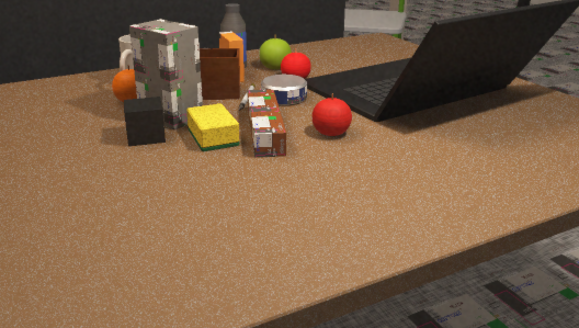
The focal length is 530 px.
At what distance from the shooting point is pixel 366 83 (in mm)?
1023

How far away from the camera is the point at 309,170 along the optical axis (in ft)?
2.399

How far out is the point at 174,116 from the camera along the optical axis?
2.759ft

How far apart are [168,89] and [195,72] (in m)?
0.056

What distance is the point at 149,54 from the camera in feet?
2.686

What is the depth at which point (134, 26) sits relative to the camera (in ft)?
2.689

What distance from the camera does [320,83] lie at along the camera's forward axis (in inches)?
40.23

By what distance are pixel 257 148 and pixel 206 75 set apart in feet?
0.857

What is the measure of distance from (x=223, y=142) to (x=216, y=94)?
0.213 metres

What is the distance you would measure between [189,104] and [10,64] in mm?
630

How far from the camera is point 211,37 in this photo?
1.430m

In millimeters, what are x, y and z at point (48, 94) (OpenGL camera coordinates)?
(-463, 133, -994)

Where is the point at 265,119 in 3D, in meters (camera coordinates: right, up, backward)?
(-0.035, 0.068, -0.795)

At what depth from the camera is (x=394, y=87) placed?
82.2 cm

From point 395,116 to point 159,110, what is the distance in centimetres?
39.0

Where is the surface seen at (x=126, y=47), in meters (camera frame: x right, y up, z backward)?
(-0.310, 0.222, -0.985)

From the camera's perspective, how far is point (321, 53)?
4.141 feet
